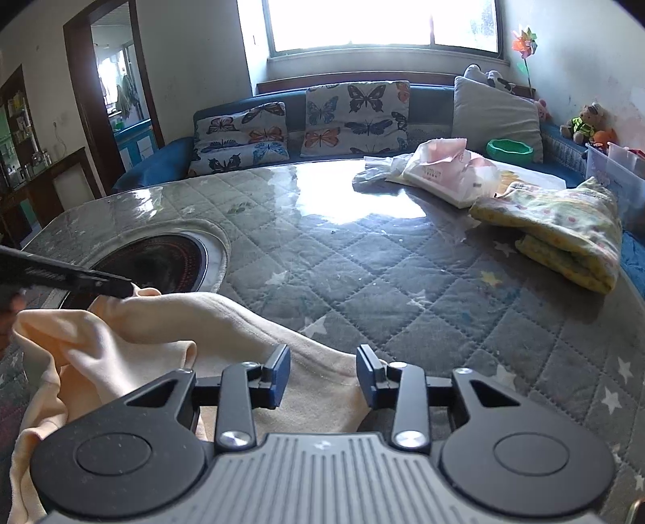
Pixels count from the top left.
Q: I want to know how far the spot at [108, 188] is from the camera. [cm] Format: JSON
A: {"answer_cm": 218.8}
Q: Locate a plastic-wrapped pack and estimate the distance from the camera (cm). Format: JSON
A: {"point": [448, 173], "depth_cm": 33.6}
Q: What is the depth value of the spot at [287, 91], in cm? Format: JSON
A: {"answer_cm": 162.8}
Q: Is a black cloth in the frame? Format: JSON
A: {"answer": false}
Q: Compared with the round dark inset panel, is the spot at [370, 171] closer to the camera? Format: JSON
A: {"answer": false}
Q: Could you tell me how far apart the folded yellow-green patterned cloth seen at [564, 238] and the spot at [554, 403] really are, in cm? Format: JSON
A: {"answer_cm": 16.3}
